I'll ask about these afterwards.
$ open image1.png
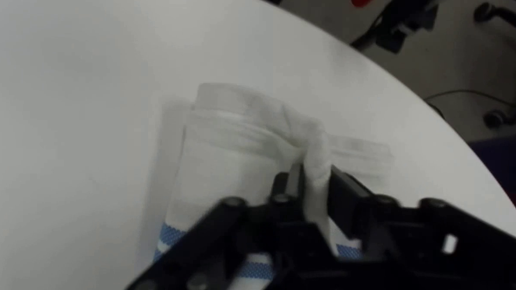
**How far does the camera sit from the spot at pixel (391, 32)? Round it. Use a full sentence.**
The spot at pixel (391, 32) appears at a camera distance of 0.26 m.

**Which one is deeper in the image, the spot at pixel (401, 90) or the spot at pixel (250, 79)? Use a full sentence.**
Of the spot at pixel (250, 79) and the spot at pixel (401, 90), the camera is farther from the spot at pixel (401, 90).

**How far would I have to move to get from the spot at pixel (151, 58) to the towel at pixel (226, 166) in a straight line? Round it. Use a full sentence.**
distance from the spot at pixel (151, 58) to the towel at pixel (226, 166) is roughly 0.08 m

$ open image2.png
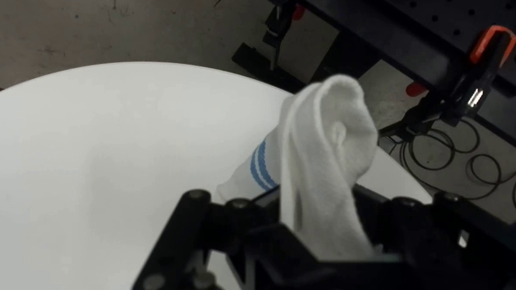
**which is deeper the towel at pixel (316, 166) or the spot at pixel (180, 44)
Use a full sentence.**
Measured from the camera, the farther of the towel at pixel (316, 166) and the spot at pixel (180, 44) is the spot at pixel (180, 44).

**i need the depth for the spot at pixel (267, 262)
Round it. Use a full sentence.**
The camera sees the spot at pixel (267, 262) at a depth of 0.09 m.

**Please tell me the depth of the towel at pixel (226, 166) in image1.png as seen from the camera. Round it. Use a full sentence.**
Relative to the camera, the towel at pixel (226, 166) in image1.png sits at a depth of 0.19 m.

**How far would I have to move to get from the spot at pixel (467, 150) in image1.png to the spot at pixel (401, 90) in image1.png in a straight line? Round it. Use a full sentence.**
Measured point to point, the spot at pixel (467, 150) in image1.png and the spot at pixel (401, 90) in image1.png are 0.08 m apart.

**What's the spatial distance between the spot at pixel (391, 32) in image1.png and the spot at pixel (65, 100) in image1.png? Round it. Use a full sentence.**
The distance from the spot at pixel (391, 32) in image1.png to the spot at pixel (65, 100) in image1.png is 0.24 m.

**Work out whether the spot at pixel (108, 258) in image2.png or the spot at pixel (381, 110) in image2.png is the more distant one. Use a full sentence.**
Given the spot at pixel (108, 258) in image2.png and the spot at pixel (381, 110) in image2.png, the farther one from the lens is the spot at pixel (381, 110) in image2.png.

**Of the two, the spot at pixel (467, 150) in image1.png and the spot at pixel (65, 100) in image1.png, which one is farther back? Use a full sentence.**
Comparing how far the spot at pixel (467, 150) in image1.png and the spot at pixel (65, 100) in image1.png are from the camera, the farther is the spot at pixel (467, 150) in image1.png.

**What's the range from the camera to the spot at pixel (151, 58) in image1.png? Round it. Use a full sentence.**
In camera coordinates, the spot at pixel (151, 58) in image1.png has a depth of 0.20 m.

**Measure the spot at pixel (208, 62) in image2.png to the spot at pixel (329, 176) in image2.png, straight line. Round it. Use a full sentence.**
Between the spot at pixel (208, 62) in image2.png and the spot at pixel (329, 176) in image2.png, the distance is 1.16 m.

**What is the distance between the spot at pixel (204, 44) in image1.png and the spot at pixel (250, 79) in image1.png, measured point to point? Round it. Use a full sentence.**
From the spot at pixel (204, 44) in image1.png to the spot at pixel (250, 79) in image1.png it is 0.04 m.

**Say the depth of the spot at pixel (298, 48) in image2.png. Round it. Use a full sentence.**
The range from the camera to the spot at pixel (298, 48) in image2.png is 1.20 m.

